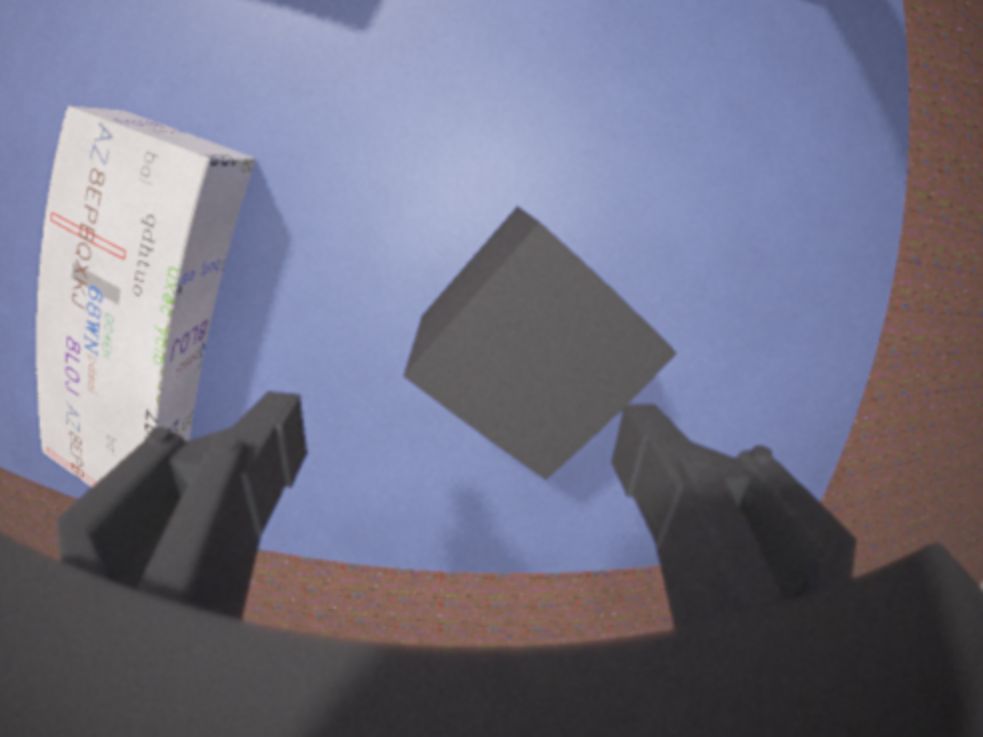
[request] How far does the box @ (129, 281) sit to either side of the jaws?
[reply] 12.2 cm to the left, roughly.
[request] Is the arm lined up on the block @ (533, 347), give or take 1 cm?
[reply] Nope
[request] Relative to my fingertips, how far to the side is the spot at (537, 197)?
[reply] Should be 2.9 cm to the right.
[request] Measure the sideways offset of the spot at (869, 3) from the jaws.
[reply] Probably 20.5 cm to the right.
[request] Does the spot at (313, 207) lie closer than 5 cm to the tips of the claw?
[reply] Nope
[request] how far do the fingers have to go forward to get to the box @ (129, 281)
[reply] 4.9 cm ahead.
[request] How far forward until the jaws are level with the block @ (533, 347)?
[reply] About 2.8 cm along the axis.
